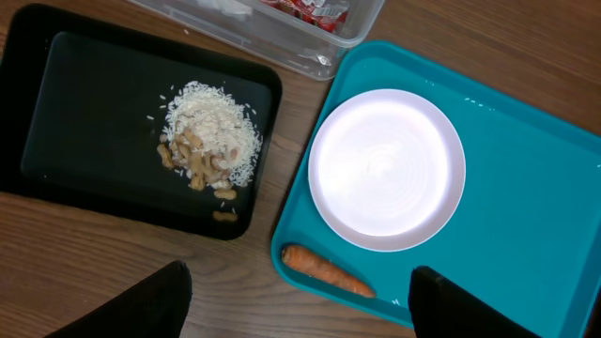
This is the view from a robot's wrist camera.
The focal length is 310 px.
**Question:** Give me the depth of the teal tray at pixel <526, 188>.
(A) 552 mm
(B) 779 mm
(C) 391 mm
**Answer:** C

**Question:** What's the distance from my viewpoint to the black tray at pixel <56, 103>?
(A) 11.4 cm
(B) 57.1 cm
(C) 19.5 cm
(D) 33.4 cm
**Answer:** D

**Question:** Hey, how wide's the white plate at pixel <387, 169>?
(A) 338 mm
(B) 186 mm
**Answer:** B

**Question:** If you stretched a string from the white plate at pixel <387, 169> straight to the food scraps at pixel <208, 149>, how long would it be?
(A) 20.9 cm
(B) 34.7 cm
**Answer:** A

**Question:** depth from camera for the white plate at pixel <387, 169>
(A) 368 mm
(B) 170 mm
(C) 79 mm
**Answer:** A

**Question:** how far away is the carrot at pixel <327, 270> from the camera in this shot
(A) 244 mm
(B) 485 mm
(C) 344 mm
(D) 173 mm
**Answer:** C

